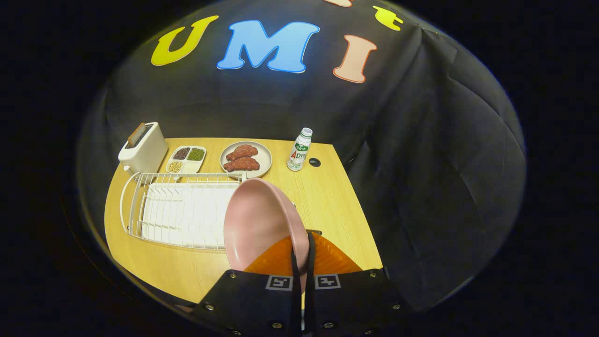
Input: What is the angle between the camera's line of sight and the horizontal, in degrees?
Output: 45
